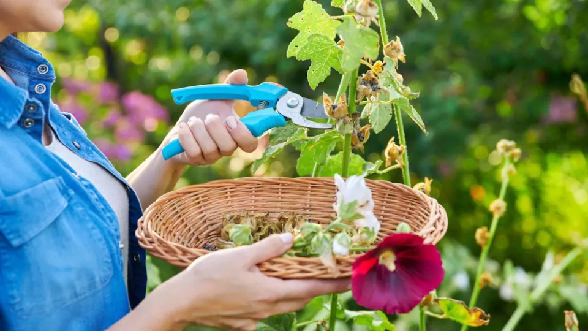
Not the pixel distance, the real one: how far is the red hollyhock flower seen at <396, 273> from the pruning shears seen at <260, 98>? Measure in meters. Just the number. Answer: 0.35
Not the pixel distance, the real one: how far is the wicker basket seen at <275, 197> from the green leaf seen at <462, 312>? Measure in meters. Just the number. Answer: 0.28
how long is the pruning shears seen at <260, 98>
Measure in meters. Just the number. Answer: 0.19
How wide must the gripper open to fit around the red hollyhock flower seen at <396, 273>? Measure in meters. Just the number. Answer: 0.10
